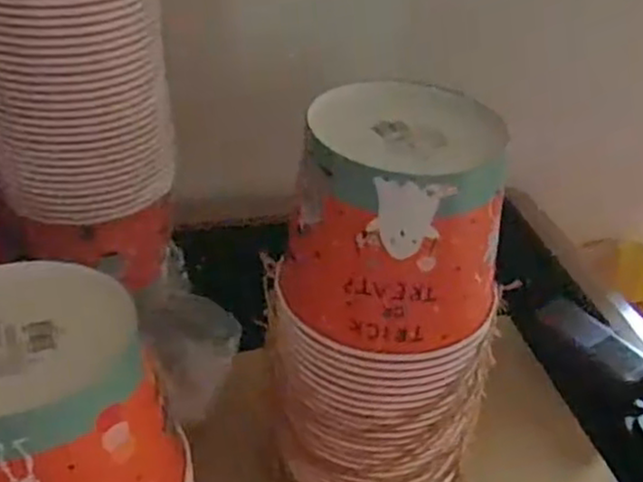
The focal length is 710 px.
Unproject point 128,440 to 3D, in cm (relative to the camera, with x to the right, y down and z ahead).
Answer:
(-10.7, 11.3, 40.4)

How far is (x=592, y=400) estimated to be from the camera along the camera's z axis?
687 millimetres

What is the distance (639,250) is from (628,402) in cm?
65.9

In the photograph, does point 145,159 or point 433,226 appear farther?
point 145,159

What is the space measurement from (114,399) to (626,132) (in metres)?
1.196

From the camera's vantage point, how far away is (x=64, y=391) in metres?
0.379

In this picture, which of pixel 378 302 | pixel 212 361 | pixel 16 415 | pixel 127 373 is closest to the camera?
pixel 16 415

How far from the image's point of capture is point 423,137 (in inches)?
18.45

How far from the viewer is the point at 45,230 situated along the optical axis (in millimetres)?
703

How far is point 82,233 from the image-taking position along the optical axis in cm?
71.3

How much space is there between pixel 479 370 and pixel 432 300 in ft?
0.336

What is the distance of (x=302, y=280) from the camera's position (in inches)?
19.13

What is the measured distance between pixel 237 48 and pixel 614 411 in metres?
1.039

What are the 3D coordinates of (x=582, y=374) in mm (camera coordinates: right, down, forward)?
(268, 137, 698)

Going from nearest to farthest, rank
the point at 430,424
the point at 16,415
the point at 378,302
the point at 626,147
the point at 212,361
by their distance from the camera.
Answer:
1. the point at 16,415
2. the point at 378,302
3. the point at 430,424
4. the point at 212,361
5. the point at 626,147

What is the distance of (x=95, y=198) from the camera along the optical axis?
0.709 meters

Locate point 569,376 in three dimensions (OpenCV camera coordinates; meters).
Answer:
(0.257, 0.141, 0.709)

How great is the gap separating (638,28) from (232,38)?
739mm

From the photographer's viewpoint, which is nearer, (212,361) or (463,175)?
(463,175)

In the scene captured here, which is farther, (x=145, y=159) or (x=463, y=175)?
(x=145, y=159)

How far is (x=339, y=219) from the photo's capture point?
1.455 feet

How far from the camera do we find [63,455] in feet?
1.248

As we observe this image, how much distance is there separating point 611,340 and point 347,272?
401 mm
